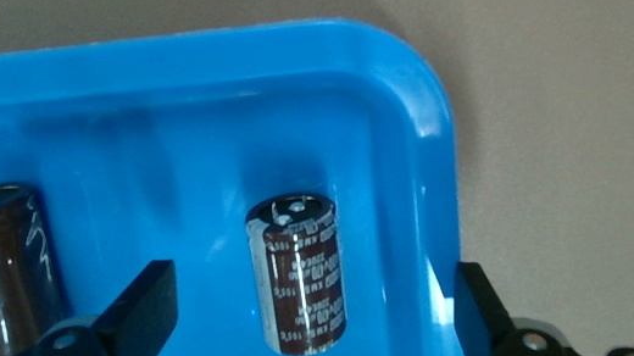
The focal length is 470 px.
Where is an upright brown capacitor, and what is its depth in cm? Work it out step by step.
Pixel: (299, 272)
Edges: (256, 279), (341, 271)
Apparent span = √((341 - 256)² + (279 - 271)²) = 85 px
Real span ≈ 2.7 cm
Distance = focal length · real span / apparent span = 470 · 2.7 / 85 = 14.9 cm
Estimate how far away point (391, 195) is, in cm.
16.0
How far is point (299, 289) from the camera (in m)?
0.147
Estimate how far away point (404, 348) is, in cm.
17.4
